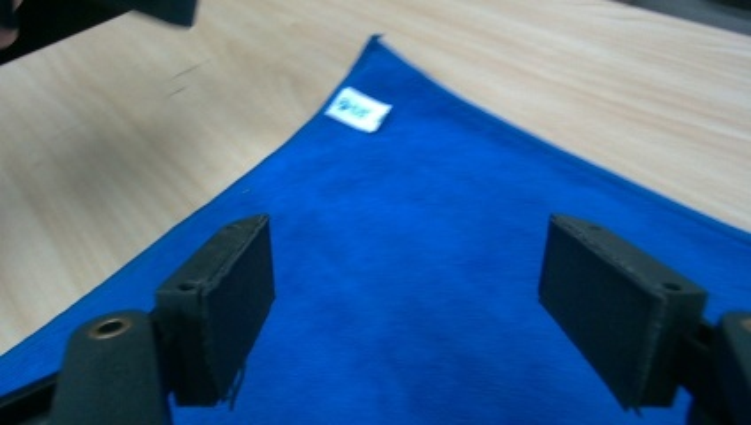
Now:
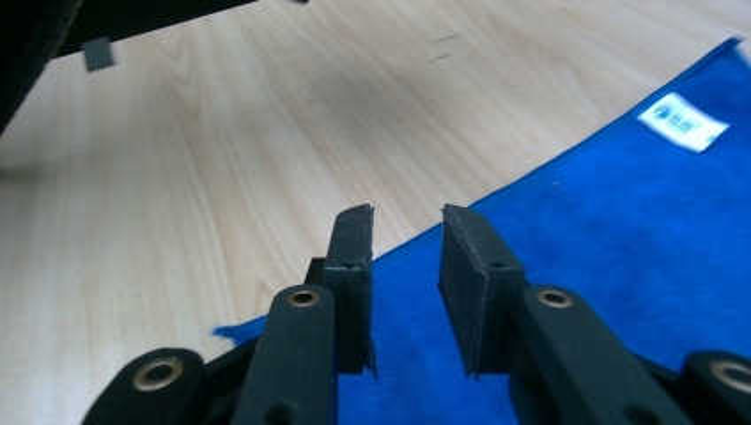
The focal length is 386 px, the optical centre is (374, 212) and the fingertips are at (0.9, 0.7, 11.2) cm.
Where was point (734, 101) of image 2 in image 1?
[391, 85]
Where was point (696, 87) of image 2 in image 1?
[363, 78]
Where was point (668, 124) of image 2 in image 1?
[350, 114]
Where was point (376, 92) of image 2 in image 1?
[107, 140]
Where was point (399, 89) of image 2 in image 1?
[130, 132]
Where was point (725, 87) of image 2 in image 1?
[382, 74]
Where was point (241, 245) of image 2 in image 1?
out of view
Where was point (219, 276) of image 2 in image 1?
out of view
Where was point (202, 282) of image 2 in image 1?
out of view
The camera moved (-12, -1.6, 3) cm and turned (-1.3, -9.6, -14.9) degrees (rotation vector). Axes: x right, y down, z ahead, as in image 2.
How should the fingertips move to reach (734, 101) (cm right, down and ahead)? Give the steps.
In image 1: (391, 85)
Lens distortion: small
With the camera's turn undone = (391, 85) rotated by (1.3, 9.6, 14.9) degrees = (491, 89)
Shift in x = 491 - 734 = -243 px
Pixels from centre = 491 - 374 = 117 px
Depth = (focal length × move right - pixels from centre × move ahead) / shift = (386 × (-12) - 117 × 3) / (-243) = (-4632 - 351) / (-243) = -4983 / (-243) = 20.5 cm
Right of the camera = (x - centre x) × depth / focal length = (734 - 374) × 20.5 / 386 = 19.1 cm
Down from the camera = (y - centre y) × depth / focal length = (101 - 212) × 20.5 / 386 = -5.9 cm
From the fingertips = (right, down, depth) - fingertips = (19.1, -5.9, 20.5) - (0.9, 0.7, 11.2) = (18.2, -6.6, 9.3) cm
Is that point where the fingertips would close? no
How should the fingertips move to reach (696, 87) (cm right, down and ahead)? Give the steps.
In image 1: (363, 78)
Lens distortion: small
With the camera's turn undone = (363, 78) rotated by (1.3, 9.6, 14.9) degrees = (465, 76)
Shift in x = 465 - 696 = -231 px
Pixels from centre = 465 - 374 = 91 px
Depth = (focal length × move right - pixels from centre × move ahead) / shift = (386 × (-12) - 91 × 3) / (-231) = (-4632 - 273) / (-231) = -4905 / (-231) = 21.2 cm
Right of the camera ≈ 17.9 cm
Down from the camera ≈ -6.9 cm
From the fingertips = (right, down, depth) - fingertips = (17.9, -6.9, 21.2) - (0.9, 0.7, 11.2) = (17.0, -7.6, 10.0) cm
Is that point where the fingertips would close? no
